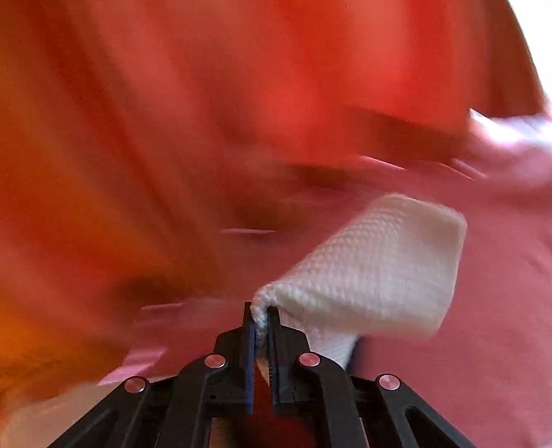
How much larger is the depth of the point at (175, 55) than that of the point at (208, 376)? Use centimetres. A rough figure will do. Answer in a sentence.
The camera's distance to the point at (175, 55) is greater than its distance to the point at (208, 376) by 11 centimetres.
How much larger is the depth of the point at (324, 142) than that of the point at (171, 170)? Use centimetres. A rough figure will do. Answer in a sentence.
The camera's distance to the point at (324, 142) is greater than its distance to the point at (171, 170) by 9 centimetres.
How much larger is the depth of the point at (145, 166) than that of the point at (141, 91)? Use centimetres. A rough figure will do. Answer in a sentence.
The camera's distance to the point at (145, 166) is greater than its distance to the point at (141, 91) by 4 centimetres.
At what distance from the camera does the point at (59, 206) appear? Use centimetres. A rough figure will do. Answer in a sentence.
The point at (59, 206) has a depth from the camera of 19 centimetres.
